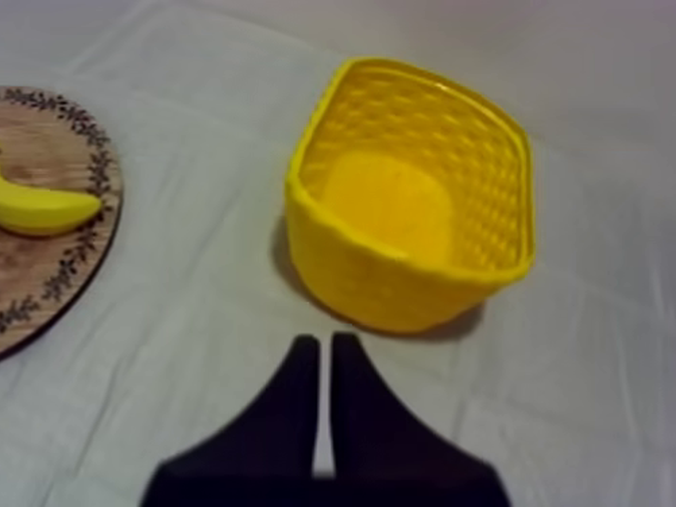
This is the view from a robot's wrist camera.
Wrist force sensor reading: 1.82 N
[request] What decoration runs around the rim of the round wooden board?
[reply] A dark leafy vine pattern
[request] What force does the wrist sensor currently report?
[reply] The wrist sensor reports a force of 1.82 N.
[request] The board located at (53, 263) vs pixel (640, 356), which is nearer the lens?
[reply] The board located at (53, 263).
[request] What distance is the basket located at (377, 283) from the camera at? Measure in centimetres. No need to be exact. Spell it out.
[reply] Thirty-four centimetres.
[request] What's the z-distance of the banana located at (23, 204) from the camera? Measure in centimetres. No need to be exact. Spell it out.
[reply] Thirty-four centimetres.
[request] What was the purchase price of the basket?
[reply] The price of the basket cannot be determined from the photo.
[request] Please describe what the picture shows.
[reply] The picture shows an empty yellow basket on a white cloth, with a banana on a round wooden board at the left and dark gripper fingers at the bottom.
